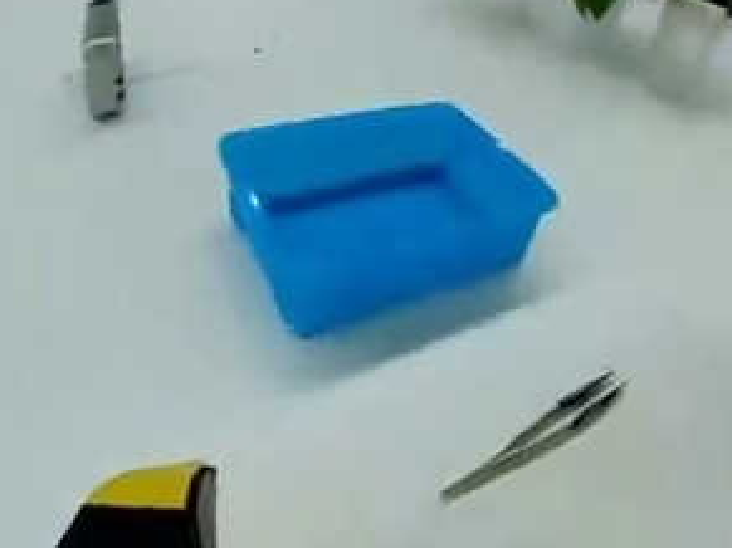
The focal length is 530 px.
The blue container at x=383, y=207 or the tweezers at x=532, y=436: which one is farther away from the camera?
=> blue container
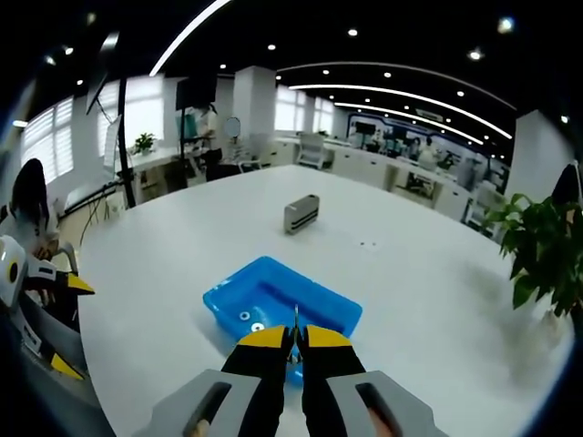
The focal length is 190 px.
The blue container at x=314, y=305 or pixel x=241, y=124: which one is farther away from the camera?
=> pixel x=241, y=124
